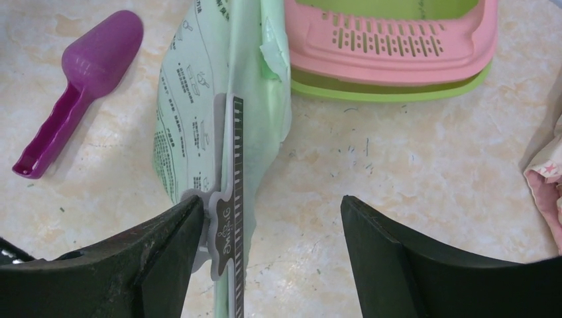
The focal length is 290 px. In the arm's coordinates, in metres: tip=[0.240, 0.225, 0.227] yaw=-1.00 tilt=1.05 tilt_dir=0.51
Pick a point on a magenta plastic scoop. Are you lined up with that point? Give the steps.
Magenta plastic scoop: pixel (98, 57)
Where the gripper would land if lowered straight down: (256, 206)
Error right in the picture ≈ -0.186 m
Error up in the picture ≈ 0.165 m
Picture right, in the arm's axes = (cos(yaw), sin(yaw)) = (cos(-1.00), sin(-1.00)) = (0.540, -0.841)
Picture up, in the arm's axes = (-sin(yaw), cos(yaw)) = (0.841, 0.540)
Move = error right * picture right + error up * picture up = -0.186 * (0.540, -0.841) + 0.165 * (0.841, 0.540) = (0.038, 0.246) m
Target = tip + move = (0.240, 0.225) + (0.038, 0.246) = (0.278, 0.471) m
Distance to move = sqrt(0.038^2 + 0.246^2) = 0.249 m
Lined up (within 0.02 m)? 0.249 >= 0.02, so no
